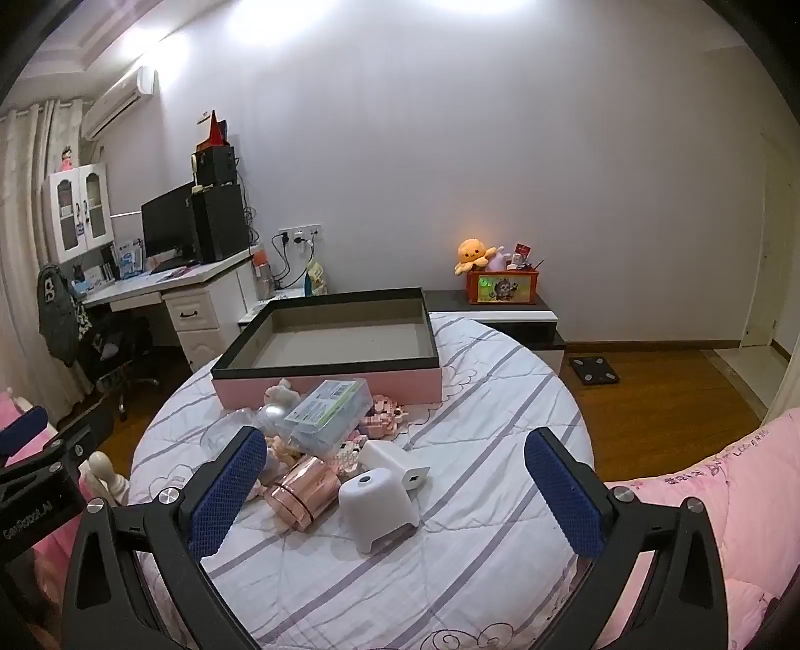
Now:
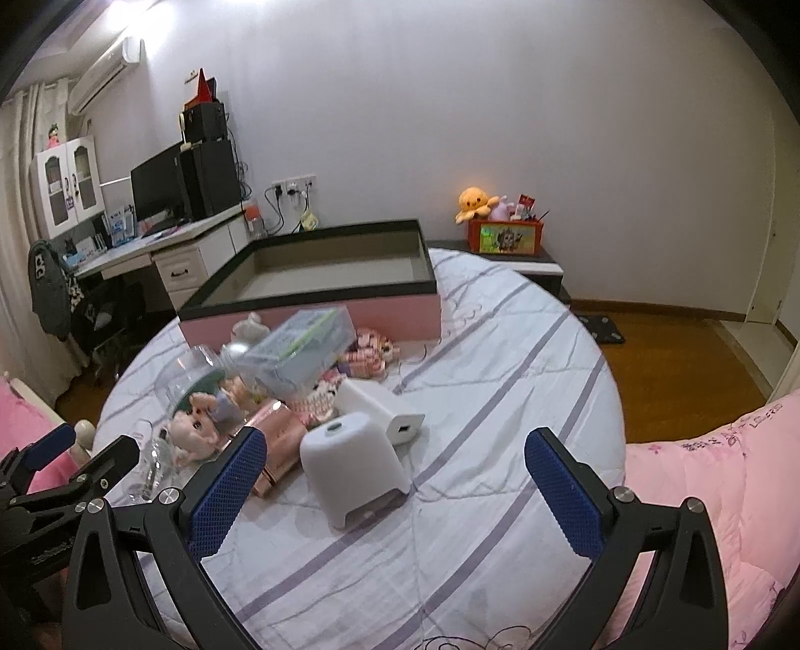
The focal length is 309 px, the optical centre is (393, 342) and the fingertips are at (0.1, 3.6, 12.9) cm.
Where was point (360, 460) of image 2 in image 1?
[383, 503]
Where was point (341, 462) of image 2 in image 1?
[369, 505]
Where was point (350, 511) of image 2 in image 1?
[374, 540]
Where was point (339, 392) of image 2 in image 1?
[363, 451]
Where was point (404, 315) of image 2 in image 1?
[411, 383]
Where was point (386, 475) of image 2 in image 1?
[402, 514]
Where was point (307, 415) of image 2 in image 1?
[337, 468]
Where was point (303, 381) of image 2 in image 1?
[334, 441]
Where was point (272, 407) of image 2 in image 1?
[310, 462]
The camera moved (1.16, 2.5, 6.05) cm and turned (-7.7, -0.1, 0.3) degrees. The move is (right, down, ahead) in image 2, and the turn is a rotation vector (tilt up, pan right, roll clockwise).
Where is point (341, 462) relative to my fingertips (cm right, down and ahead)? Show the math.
In image 1: (369, 505)
Lens distortion: significant, but it mostly cancels in the depth
Without the rotation = (369, 505) rotated by (7.7, 0.1, -0.3) degrees = (372, 455)
Shift in x = 372 - 341 = 31 px
Pixels from centre = 372 - 393 = -21 px
Depth = (focal length · move right - pixels from centre · move ahead) / shift = (309 · 1.16 - (-21) · 6.05) / 31 = (358.44 - (-127.05)) / 31 = 485.49 / 31 = 15.7 cm
Right of the camera ≈ -2.8 cm
Down from the camera ≈ 6.5 cm
From the fingertips = (right, down, depth) - fingertips = (-2.8, 6.5, 15.7) - (0.1, 3.6, 12.9) = (-2.9, 2.9, 2.8) cm
If I closed now, would that point be between the fingertips? no
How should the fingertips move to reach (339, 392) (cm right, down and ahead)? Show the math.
In image 1: (363, 451)
Lens distortion: small
Without the rotation = (363, 451) rotated by (7.7, 0.1, -0.3) degrees = (365, 406)
Shift in x = 365 - 339 = 26 px
Pixels from centre = 365 - 393 = -28 px
Depth = (focal length · move right - pixels from centre · move ahead) / shift = (309 · 1.16 - (-28) · 6.05) / 26 = (358.44 - (-169.4)) / 26 = 527.84 / 26 = 20.3 cm
Right of the camera = (x - centre x) · depth / focal length = (339 - 393) · 20.3 / 309 = -3.5 cm
Down from the camera = (y - centre y) · depth / focal length = (392 - 342) · 20.3 / 309 = 3.3 cm
From the fingertips = (right, down, depth) - fingertips = (-3.5, 3.3, 20.3) - (0.1, 3.6, 12.9) = (-3.6, -0.3, 7.4) cm
If I closed now, would that point be between the fingertips? no
